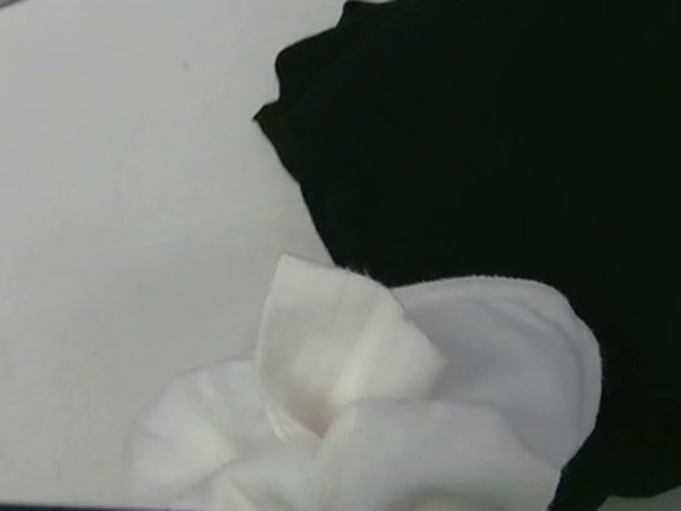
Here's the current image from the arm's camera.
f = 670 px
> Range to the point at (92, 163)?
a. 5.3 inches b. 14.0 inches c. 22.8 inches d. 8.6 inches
b
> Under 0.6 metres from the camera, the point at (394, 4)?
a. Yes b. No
a
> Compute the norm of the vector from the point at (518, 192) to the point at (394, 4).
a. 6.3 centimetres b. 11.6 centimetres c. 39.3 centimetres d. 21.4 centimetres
b
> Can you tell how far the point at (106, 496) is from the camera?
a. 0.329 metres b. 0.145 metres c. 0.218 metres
a
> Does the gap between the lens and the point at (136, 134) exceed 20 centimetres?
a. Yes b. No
a
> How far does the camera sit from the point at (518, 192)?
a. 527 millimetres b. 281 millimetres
b
